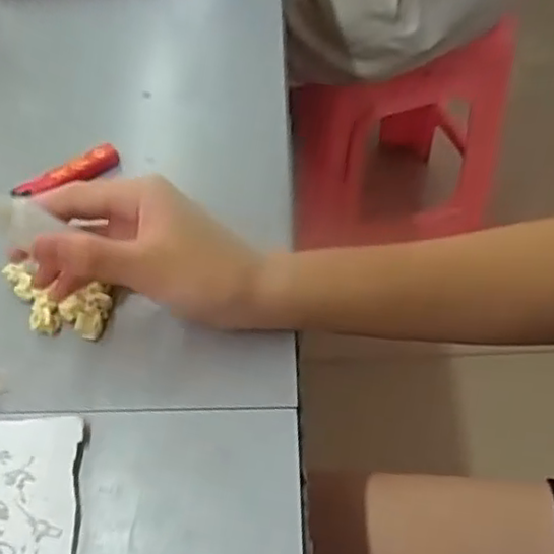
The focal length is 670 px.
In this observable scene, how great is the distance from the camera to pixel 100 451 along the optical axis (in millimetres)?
341

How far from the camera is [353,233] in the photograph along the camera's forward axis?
113.6 cm

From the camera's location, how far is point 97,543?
30.9 cm

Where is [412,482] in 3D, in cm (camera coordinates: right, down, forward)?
(9.3, 14.4, 47.3)

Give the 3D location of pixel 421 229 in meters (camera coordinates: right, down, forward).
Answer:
(0.241, -0.074, 1.248)

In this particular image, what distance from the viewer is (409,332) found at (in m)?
0.403

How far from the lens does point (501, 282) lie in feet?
1.296

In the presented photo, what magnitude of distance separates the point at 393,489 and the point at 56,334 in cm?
25.2

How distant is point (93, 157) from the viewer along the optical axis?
47.3cm

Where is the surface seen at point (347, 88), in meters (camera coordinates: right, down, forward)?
(0.090, -0.254, 1.020)

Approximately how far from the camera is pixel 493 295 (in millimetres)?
397

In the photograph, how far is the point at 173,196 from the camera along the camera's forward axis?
354 mm

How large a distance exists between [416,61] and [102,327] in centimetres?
69.2

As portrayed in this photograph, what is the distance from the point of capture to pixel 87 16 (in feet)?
2.149

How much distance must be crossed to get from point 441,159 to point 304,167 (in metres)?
0.430
